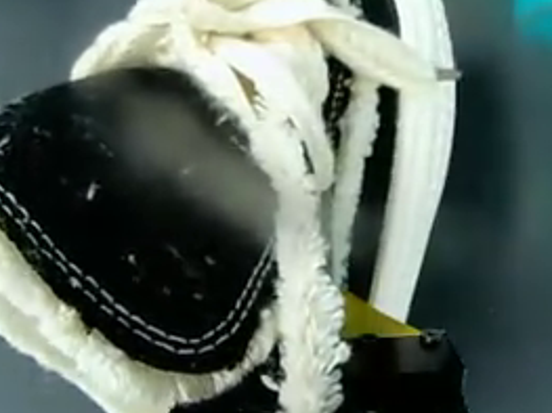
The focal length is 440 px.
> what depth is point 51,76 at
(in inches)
9.1 inches
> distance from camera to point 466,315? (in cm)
22.3 centimeters
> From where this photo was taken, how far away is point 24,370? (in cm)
24.2 centimeters
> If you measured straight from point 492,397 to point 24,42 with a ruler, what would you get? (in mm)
353 millimeters
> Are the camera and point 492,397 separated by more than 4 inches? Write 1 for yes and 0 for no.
1
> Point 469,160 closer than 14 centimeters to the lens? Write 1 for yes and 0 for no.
0
